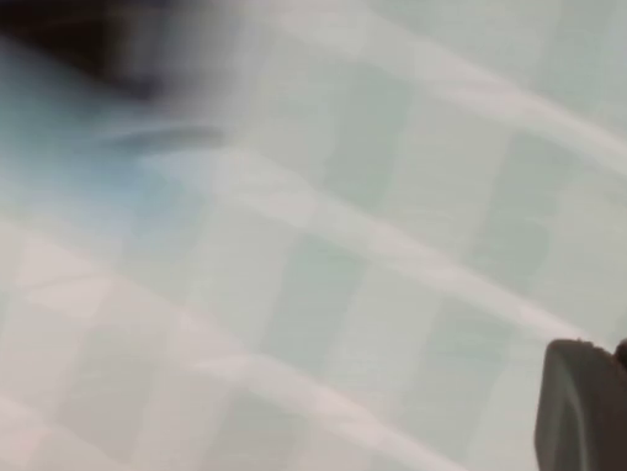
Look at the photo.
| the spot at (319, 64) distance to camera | 18 centimeters |
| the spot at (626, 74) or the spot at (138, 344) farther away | the spot at (138, 344) |
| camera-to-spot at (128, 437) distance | 21 centimeters |
